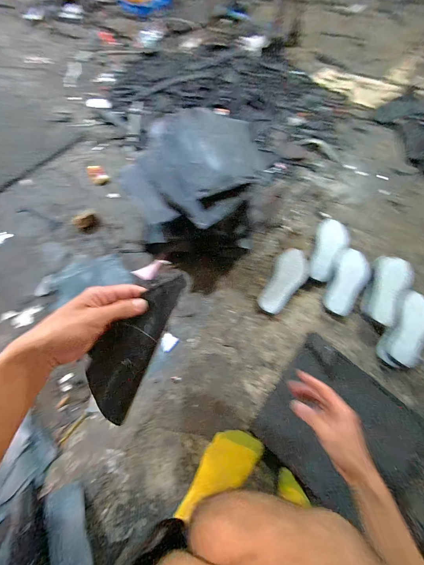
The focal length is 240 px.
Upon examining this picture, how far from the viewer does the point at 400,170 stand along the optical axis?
0.903m

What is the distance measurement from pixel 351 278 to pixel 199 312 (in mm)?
475

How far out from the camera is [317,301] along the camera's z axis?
0.708m

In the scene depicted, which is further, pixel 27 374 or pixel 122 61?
pixel 122 61

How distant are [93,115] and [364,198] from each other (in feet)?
4.093

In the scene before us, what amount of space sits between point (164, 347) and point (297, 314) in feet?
1.300

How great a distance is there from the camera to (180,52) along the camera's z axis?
1.266 meters

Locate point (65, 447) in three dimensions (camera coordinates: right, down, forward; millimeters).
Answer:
(-361, 407, 582)

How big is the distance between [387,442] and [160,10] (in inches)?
86.02

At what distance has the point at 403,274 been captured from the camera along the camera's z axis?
0.699m

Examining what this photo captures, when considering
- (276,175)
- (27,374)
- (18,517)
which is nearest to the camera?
(27,374)

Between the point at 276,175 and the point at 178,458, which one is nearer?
the point at 178,458

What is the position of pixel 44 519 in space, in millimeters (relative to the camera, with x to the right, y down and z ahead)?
(-333, 472, 469)

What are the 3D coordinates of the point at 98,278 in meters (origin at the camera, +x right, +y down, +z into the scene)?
(-0.358, -0.009, 0.755)

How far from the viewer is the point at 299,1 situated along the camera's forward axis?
4.017 feet

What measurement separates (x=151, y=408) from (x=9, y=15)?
2349mm

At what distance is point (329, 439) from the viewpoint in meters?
0.343

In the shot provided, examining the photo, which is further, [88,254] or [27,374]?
[88,254]

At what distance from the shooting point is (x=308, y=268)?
0.728m

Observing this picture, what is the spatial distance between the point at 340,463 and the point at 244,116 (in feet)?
4.120

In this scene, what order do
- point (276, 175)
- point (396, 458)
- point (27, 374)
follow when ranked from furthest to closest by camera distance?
point (276, 175) → point (396, 458) → point (27, 374)

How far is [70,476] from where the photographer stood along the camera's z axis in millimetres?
511

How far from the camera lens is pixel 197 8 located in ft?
5.491
